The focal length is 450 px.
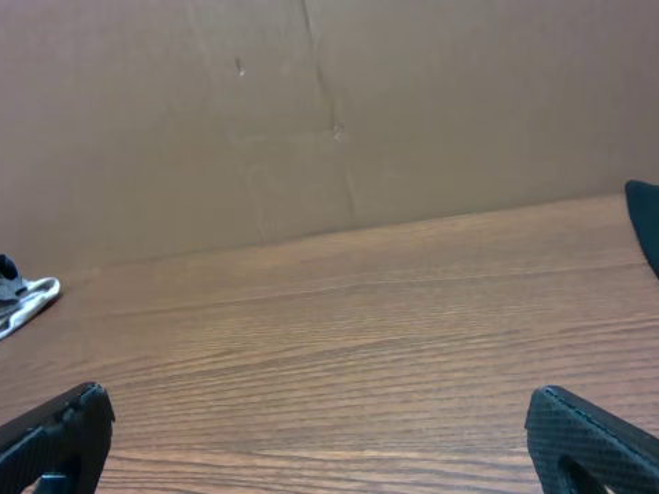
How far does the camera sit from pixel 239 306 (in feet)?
1.73

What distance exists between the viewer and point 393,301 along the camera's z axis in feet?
1.53

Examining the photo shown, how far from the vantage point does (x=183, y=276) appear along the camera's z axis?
64.2 cm

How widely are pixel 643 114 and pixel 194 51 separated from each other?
55.9cm

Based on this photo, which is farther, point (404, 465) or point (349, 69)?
point (349, 69)

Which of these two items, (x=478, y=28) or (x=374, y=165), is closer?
(x=478, y=28)

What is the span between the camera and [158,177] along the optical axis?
65.9 centimetres

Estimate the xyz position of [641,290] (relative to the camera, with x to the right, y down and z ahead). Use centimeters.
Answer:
(27.4, 3.8, 39.4)

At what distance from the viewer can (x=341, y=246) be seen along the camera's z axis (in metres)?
0.61

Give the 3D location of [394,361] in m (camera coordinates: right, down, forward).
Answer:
(0.056, 0.098, 0.383)

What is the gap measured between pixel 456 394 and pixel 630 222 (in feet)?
1.04

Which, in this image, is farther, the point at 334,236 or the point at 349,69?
the point at 334,236

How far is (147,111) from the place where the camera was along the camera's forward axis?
0.61 meters

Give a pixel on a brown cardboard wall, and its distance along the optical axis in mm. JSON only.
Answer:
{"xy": [295, 110], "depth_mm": 589}

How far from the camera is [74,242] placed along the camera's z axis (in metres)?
0.74

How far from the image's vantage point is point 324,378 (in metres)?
0.38

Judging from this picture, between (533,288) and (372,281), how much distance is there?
6.53 inches

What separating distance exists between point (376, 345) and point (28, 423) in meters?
0.36
